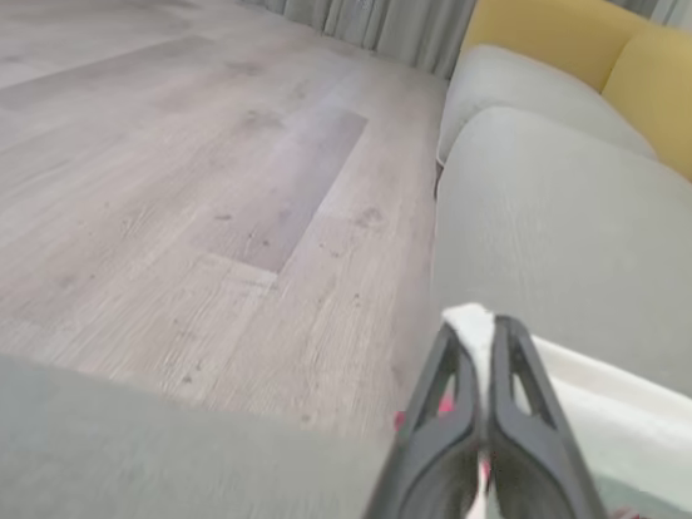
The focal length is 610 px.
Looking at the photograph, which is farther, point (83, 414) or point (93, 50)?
point (93, 50)

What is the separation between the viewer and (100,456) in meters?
0.260

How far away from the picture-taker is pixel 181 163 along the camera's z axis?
143.7 centimetres

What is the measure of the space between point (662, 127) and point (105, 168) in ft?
4.796

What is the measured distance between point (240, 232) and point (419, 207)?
1.807 feet

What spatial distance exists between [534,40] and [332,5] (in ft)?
4.282

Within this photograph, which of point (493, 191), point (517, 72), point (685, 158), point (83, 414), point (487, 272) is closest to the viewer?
point (83, 414)

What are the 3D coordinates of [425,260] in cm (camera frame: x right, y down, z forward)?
(17.7, 0.1, 135.3)

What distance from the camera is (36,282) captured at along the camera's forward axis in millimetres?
957

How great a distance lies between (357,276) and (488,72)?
943 mm

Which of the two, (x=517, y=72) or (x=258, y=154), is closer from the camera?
(x=258, y=154)

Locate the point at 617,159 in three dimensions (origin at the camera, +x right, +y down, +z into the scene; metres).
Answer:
(0.524, -0.197, 1.124)

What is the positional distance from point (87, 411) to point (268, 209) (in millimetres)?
1087

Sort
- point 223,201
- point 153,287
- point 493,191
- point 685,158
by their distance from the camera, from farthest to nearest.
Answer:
point 685,158, point 223,201, point 153,287, point 493,191

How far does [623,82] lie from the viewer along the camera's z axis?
2.188 m

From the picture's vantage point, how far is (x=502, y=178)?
0.912 metres

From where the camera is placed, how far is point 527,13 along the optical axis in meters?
2.418

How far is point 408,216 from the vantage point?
5.043ft

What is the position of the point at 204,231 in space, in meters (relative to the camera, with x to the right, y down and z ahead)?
(-0.251, -0.050, 1.211)

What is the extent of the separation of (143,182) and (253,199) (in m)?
0.212

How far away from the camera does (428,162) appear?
1973 mm

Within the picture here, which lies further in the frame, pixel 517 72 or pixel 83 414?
pixel 517 72

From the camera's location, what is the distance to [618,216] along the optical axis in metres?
0.779
